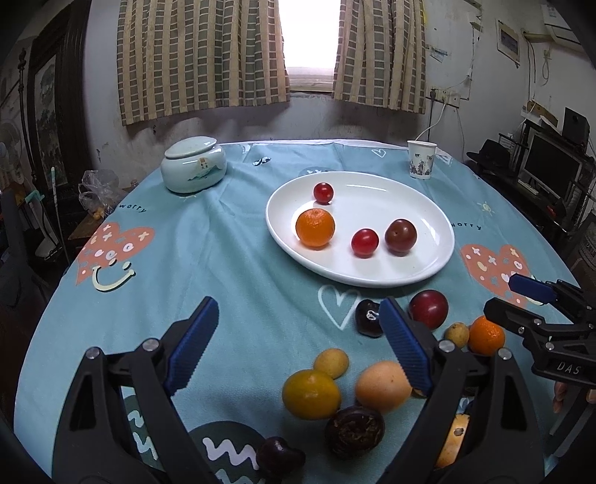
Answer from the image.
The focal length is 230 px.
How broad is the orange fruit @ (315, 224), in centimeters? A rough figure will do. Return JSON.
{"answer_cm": 4}

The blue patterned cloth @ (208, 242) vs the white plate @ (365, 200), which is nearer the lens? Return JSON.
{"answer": "blue patterned cloth"}

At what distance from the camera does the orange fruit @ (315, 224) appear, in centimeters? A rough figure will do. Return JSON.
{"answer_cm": 25}

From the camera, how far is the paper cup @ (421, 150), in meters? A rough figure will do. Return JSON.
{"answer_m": 0.42}

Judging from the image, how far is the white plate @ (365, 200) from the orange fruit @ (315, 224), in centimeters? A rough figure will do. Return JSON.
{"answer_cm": 15}

